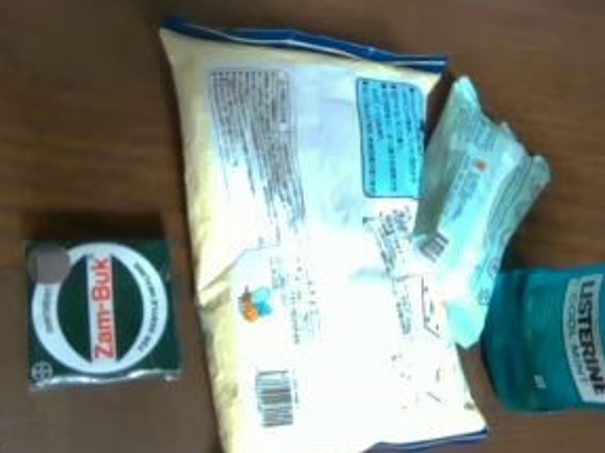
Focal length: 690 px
1. After the wrist spins the camera 180 degrees about its viewing axis, where does the teal wipes packet near x=485, y=178 appear, left or right?
Left.
2. Which side should I shove the teal wipes packet near x=485, y=178 from, left or right, so it slides out of the frame across the more distant side edge?
Right.
3. Which way, right or left, is the wrong direction to pan the camera to centre the green Zam-Buk box near x=102, y=291?
Right.
